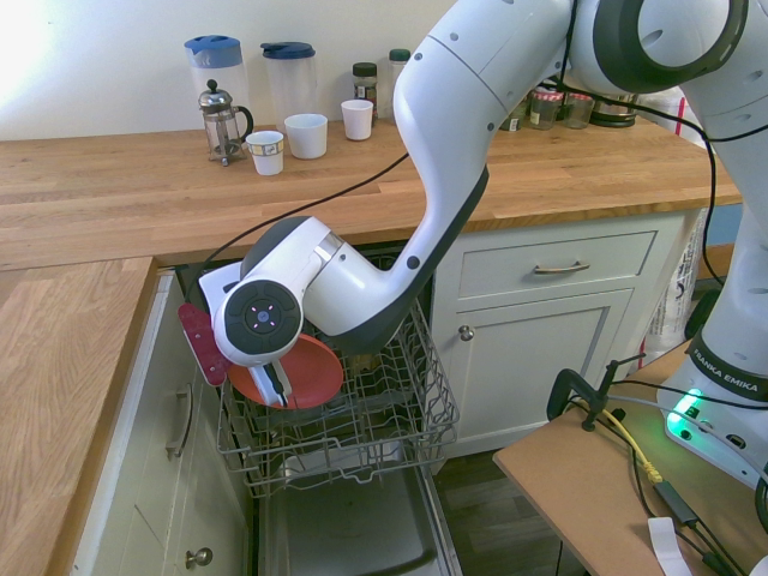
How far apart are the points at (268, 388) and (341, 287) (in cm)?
18.7
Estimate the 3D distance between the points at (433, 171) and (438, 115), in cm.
5.0
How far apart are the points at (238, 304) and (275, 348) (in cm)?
5.5
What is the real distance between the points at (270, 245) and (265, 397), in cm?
21.2
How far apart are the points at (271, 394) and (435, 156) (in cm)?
35.9
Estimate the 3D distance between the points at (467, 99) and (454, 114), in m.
0.02
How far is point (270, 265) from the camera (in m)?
0.46
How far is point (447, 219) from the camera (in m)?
0.47
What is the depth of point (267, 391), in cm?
59.4
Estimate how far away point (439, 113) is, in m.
0.41
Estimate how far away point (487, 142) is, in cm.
44.0
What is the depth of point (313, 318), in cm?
52.1
